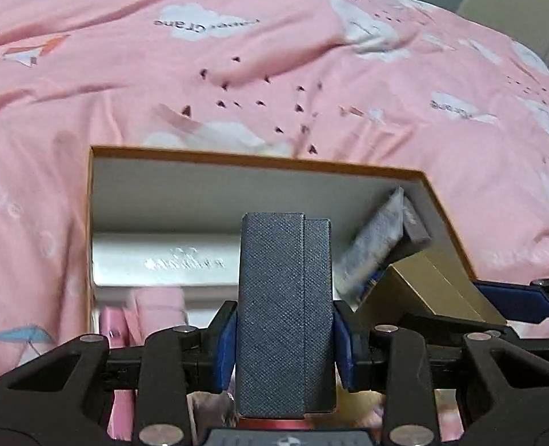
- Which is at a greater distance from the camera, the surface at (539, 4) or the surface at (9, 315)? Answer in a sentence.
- Between the surface at (9, 315) and the surface at (539, 4), the one that lies farther from the camera is the surface at (539, 4).
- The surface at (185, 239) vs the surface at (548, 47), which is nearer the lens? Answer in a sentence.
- Looking at the surface at (185, 239) and the surface at (548, 47), what sits nearer the lens is the surface at (185, 239).
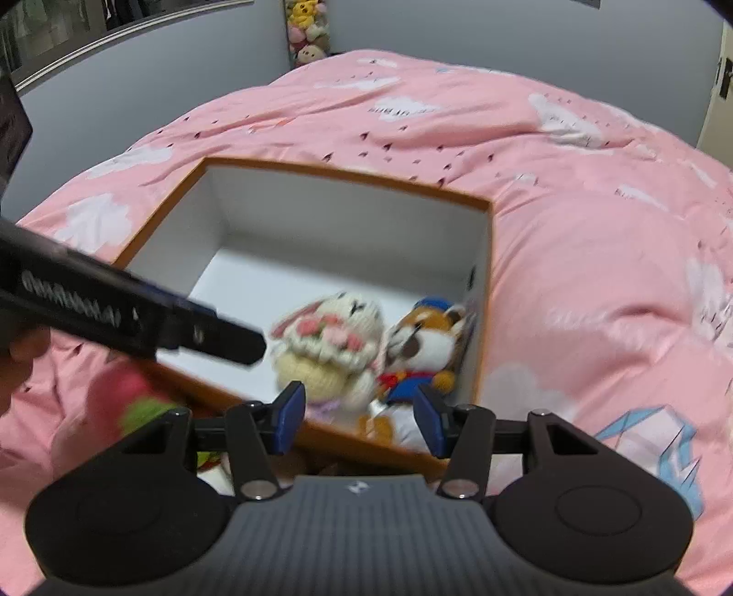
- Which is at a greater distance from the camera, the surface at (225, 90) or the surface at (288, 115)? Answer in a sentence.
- Between the surface at (288, 115) and the surface at (225, 90), the one that lies farther from the camera is the surface at (225, 90).
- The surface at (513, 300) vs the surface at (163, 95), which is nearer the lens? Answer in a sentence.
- Looking at the surface at (513, 300) and the surface at (163, 95), what sits nearer the lens is the surface at (513, 300).
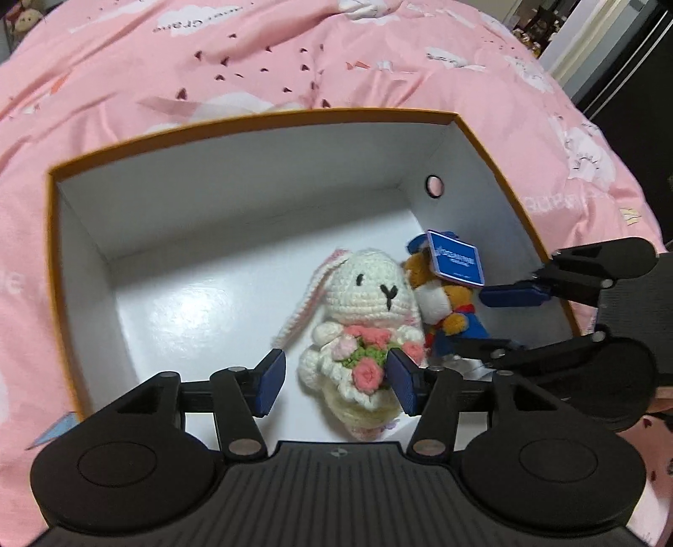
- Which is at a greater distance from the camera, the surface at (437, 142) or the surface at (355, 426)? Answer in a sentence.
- Between the surface at (355, 426) and the surface at (437, 142), the one that lies farther from the camera is the surface at (437, 142).
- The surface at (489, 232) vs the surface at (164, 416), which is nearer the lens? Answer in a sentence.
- Looking at the surface at (489, 232) and the surface at (164, 416), what sits nearer the lens is the surface at (164, 416).
